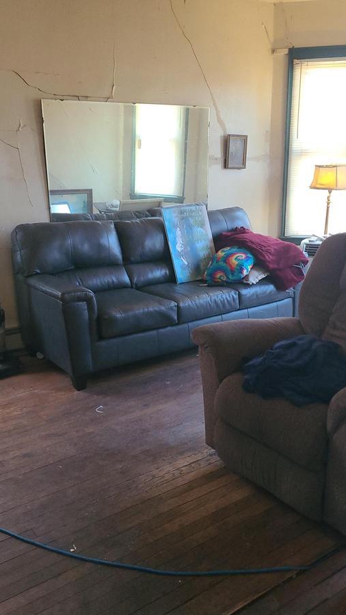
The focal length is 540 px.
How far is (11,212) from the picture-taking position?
3627mm

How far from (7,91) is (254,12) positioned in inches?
92.4

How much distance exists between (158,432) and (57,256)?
1.42m

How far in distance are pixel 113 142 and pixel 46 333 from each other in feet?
5.12

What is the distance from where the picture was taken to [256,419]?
6.64 ft

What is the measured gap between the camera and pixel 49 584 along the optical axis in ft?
5.62

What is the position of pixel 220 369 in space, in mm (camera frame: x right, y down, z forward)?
(200, 259, 2255)

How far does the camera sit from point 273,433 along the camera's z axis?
196cm

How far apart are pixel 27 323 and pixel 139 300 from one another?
79 cm

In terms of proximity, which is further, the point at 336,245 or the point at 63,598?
the point at 336,245

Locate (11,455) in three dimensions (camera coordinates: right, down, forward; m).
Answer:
(-0.74, 0.68, 2.46)

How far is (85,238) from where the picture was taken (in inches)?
142

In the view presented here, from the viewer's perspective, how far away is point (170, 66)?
4.19 metres

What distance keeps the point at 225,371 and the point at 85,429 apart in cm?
86

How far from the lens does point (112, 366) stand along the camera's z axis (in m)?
3.22

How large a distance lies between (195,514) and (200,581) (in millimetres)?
336

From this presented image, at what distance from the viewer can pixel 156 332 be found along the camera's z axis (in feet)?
11.1

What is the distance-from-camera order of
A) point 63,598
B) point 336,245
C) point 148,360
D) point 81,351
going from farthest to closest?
point 148,360 → point 81,351 → point 336,245 → point 63,598

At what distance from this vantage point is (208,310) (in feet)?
11.7

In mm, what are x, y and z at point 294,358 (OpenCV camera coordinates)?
(486, 203, 2150)

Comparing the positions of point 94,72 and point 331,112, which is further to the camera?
point 331,112

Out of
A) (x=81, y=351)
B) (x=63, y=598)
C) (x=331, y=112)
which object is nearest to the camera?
(x=63, y=598)

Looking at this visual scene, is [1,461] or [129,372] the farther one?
[129,372]
